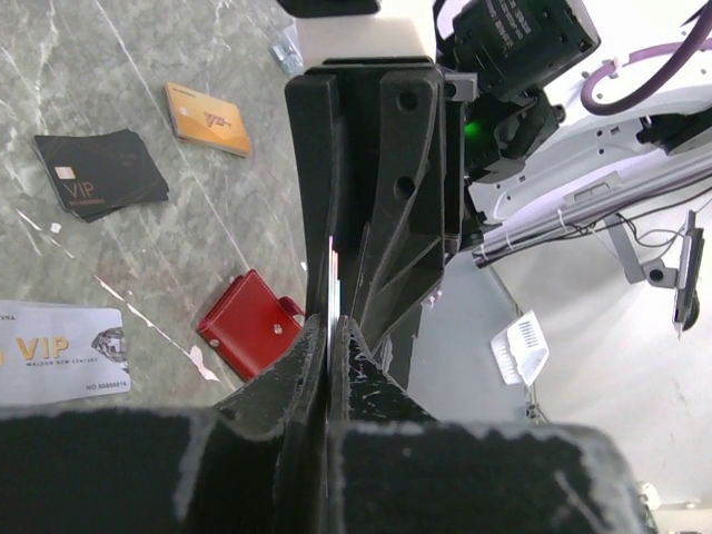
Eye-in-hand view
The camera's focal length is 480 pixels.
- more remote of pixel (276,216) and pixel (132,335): pixel (276,216)
